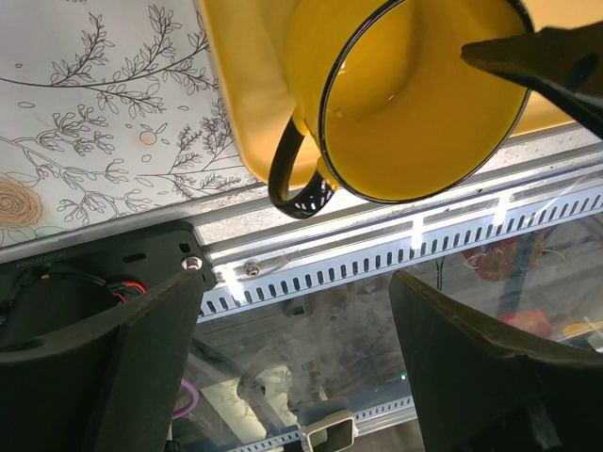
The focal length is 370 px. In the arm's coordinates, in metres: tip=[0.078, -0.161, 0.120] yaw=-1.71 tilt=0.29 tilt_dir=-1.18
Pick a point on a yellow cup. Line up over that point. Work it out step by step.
Yellow cup: at (415, 94)
Going straight down, the gripper lands at: (254, 151)
Error right in the image ≈ 0.086 m
Error up in the image ≈ 0.038 m
Image right, in the arm's axes = (cos(yaw), sin(yaw)) = (cos(-1.71), sin(-1.71)) = (-0.139, -0.990)
Image up, in the arm's axes = (-sin(yaw), cos(yaw)) = (0.990, -0.139)
Move = error right × image right + error up × image up = 0.086 × (-0.139, -0.990) + 0.038 × (0.990, -0.139) = (0.026, -0.090) m
Goal = tip + move = (0.078, -0.161) + (0.026, -0.090) = (0.104, -0.251) m
Distance to move = √(0.026² + (-0.090)²) = 0.094 m
Lined up before moving (within 0.02 m)? 0.094 ≥ 0.02, so no
